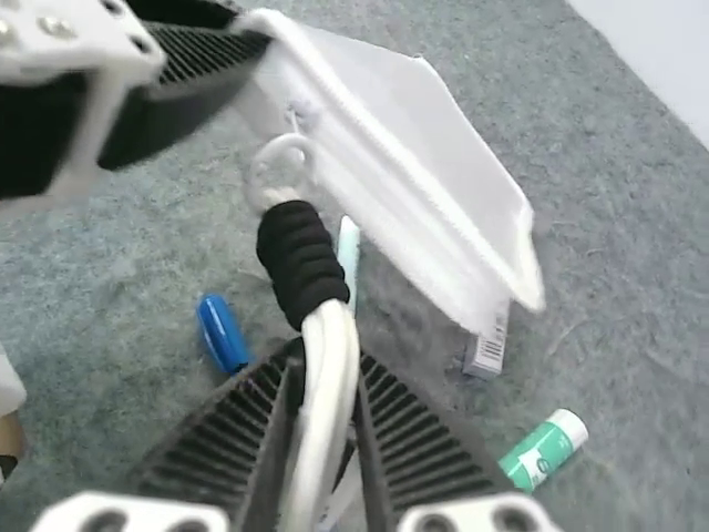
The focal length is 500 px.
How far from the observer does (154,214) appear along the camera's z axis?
10.92 inches

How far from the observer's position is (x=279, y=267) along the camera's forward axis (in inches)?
5.16

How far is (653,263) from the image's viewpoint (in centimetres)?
33.7

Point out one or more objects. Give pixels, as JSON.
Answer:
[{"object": "pen", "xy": [349, 264]}]

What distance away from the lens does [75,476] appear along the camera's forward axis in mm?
215

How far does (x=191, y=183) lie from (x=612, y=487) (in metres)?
0.285

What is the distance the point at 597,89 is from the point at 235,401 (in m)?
0.410

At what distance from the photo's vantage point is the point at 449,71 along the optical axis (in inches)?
15.01

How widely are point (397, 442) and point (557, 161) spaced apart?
317 mm

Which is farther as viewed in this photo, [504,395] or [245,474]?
[504,395]

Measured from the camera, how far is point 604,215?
34.7cm

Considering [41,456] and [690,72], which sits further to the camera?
[690,72]

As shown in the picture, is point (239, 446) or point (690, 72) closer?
point (239, 446)

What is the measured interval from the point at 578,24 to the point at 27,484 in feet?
1.654

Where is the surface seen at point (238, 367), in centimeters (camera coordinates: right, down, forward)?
(-6.1, 4.9, 24.3)

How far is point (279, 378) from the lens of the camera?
11.5 cm

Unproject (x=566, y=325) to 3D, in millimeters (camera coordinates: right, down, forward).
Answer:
(121, 35, 301)

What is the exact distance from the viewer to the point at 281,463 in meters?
0.104
